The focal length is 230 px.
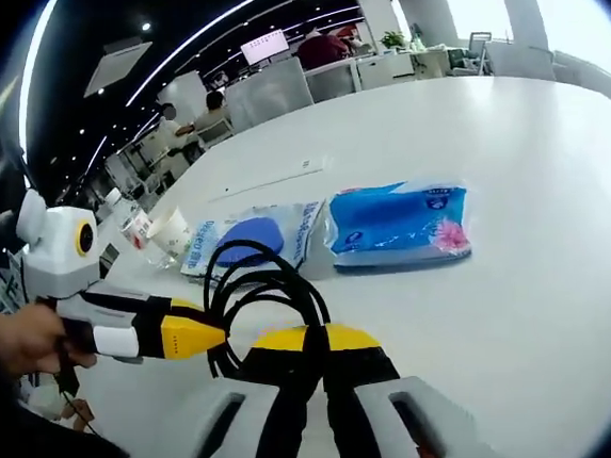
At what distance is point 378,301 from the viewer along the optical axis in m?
0.185

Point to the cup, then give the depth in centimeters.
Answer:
[172,230], 30.6 centimeters

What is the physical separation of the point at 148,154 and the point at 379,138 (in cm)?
546.4

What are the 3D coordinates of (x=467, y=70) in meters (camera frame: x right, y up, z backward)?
(1.589, 1.557, -1.352)

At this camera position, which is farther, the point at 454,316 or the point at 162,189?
the point at 162,189

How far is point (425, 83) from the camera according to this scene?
65.3cm

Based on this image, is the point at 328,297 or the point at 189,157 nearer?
the point at 328,297

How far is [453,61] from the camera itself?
5.196ft

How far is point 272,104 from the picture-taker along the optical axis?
1033 millimetres

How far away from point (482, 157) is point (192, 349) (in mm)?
421

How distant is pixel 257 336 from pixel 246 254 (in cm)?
10.9

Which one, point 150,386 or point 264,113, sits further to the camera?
point 264,113

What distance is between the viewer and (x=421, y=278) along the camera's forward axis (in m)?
0.182

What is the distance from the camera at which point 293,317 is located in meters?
0.206

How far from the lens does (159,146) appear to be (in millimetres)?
3993

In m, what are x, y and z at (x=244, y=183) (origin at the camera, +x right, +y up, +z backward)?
(-0.139, 0.103, -0.494)

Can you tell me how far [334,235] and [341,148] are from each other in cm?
28.0

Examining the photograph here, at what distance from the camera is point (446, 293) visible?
161mm
